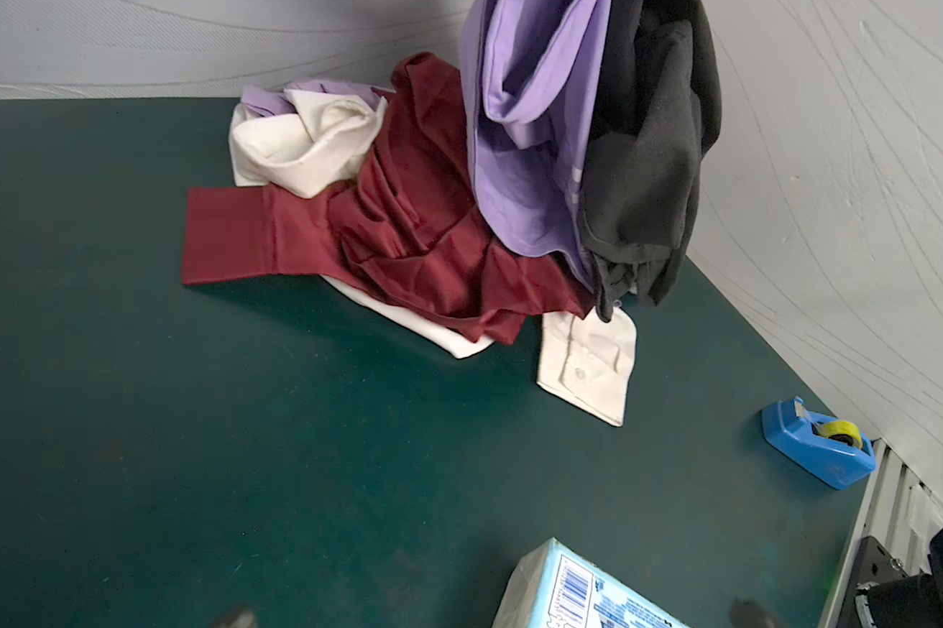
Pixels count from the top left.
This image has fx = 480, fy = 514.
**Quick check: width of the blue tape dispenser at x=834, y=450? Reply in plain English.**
Looks like 6.6 centimetres.

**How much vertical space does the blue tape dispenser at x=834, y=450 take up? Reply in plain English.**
It's 5.5 centimetres tall.

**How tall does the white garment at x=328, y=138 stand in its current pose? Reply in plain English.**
It stands 8.1 centimetres high.

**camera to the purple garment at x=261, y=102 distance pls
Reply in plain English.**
The depth is 41.1 centimetres.

